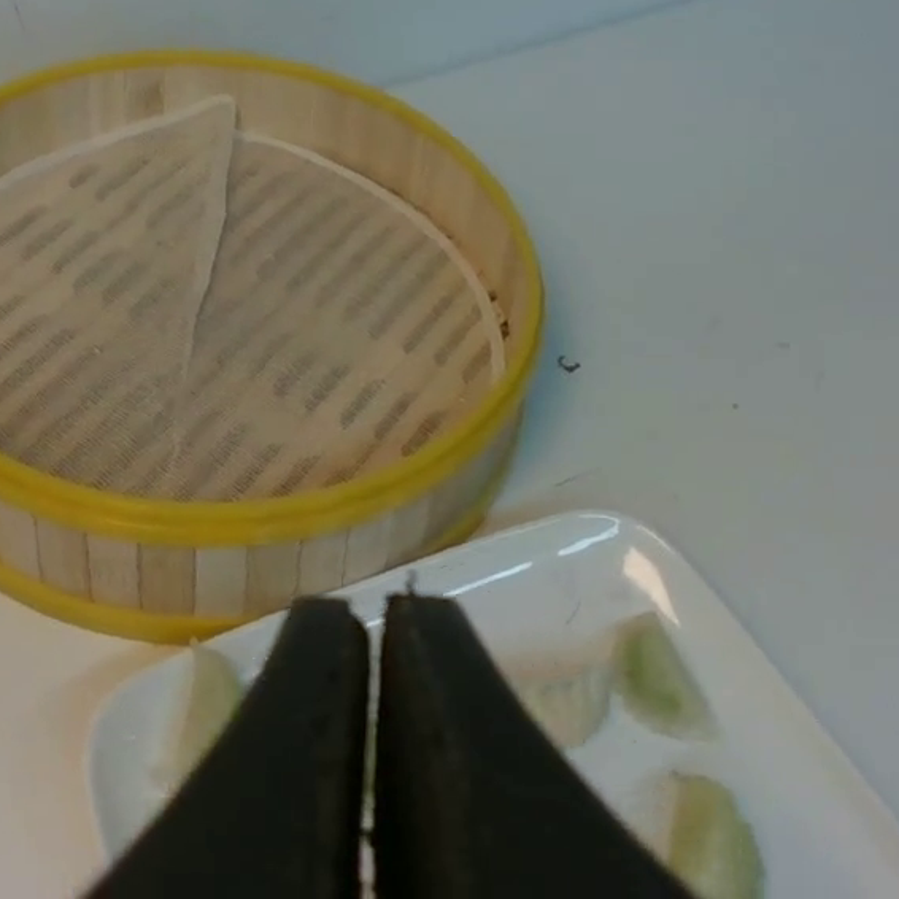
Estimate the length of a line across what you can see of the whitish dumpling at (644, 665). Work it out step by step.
Actual span ≈ 4.3 cm
Opposite edges: (622, 626), (686, 738)
Span in the image = √((686 − 622)² + (738 − 626)²) = 129 px
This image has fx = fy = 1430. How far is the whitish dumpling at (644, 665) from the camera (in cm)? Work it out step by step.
Depth = focal length × actual span ÷ span in the image = 1430 × 4.3 ÷ 129 = 47.7 cm
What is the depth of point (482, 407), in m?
0.503
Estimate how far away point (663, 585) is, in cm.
52.1
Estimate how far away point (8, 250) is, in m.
0.587
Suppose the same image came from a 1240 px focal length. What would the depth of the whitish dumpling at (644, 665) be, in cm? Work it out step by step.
Depth = focal length × actual span ÷ span in the image = 1240 × 4.3 ÷ 129 = 41.3 cm
